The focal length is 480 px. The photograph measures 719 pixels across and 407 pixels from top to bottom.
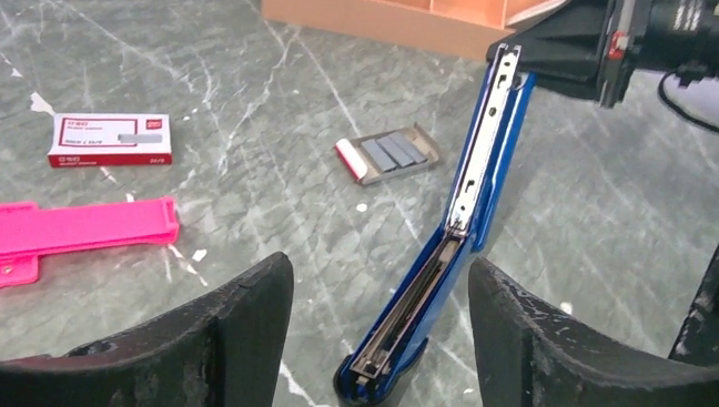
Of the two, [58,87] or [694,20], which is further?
[58,87]

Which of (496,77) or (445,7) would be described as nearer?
(496,77)

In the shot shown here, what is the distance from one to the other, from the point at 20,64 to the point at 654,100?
63.3 cm

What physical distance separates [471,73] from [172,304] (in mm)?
369

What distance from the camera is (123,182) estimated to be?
0.313 metres

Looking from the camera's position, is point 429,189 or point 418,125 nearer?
point 429,189

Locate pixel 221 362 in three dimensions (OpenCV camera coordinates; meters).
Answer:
(-0.026, 0.030, 0.092)

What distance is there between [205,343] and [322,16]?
0.441 m

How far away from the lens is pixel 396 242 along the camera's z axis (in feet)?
1.077

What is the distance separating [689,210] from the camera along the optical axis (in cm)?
42.7

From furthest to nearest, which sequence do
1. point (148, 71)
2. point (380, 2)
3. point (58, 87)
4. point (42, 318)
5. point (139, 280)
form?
point (380, 2), point (148, 71), point (58, 87), point (139, 280), point (42, 318)

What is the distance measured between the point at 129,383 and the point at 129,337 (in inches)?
1.11

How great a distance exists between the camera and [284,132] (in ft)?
1.234

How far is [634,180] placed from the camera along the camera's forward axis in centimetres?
43.9

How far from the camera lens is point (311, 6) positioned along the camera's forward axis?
466mm

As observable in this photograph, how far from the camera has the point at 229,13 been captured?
0.466 metres

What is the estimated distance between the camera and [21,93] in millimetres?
344

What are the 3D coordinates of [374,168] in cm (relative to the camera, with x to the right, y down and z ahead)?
(1.2, -2.7, 36.2)

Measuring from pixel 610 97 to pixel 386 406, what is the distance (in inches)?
10.59

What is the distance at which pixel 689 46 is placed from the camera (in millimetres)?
294

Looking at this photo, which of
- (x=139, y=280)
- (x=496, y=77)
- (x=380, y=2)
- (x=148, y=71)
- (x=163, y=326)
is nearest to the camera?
(x=163, y=326)

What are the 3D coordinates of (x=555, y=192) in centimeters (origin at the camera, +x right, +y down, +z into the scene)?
(16.9, -1.0, 39.9)

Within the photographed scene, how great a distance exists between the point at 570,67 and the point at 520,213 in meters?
0.117
